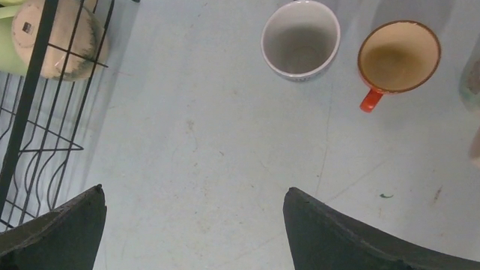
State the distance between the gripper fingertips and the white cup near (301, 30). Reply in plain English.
Estimated at 24.6 centimetres.
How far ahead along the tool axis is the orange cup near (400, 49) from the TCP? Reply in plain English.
20.0 centimetres along the approach axis.
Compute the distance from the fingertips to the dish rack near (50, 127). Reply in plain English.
Something like 42.2 centimetres.
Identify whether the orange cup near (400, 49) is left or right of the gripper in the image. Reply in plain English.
Right!
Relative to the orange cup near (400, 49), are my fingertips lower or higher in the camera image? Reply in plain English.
In the camera image, the fingertips appear lower than the orange cup near (400, 49).
